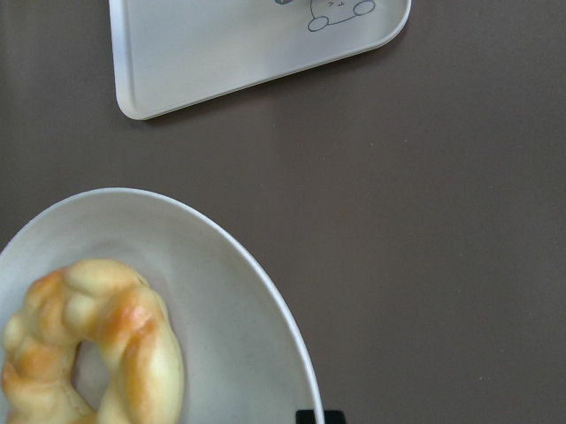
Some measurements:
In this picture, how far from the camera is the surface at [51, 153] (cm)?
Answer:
I'd say 49.4 centimeters.
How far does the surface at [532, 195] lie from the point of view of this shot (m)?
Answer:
0.288 meters from the camera.
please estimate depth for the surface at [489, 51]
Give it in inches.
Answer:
The camera is 12.0 inches from the surface at [489, 51].
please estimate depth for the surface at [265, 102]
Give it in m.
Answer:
0.380 meters.
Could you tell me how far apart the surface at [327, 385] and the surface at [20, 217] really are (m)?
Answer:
Approximately 0.426 meters.
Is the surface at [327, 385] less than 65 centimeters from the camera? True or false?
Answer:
True
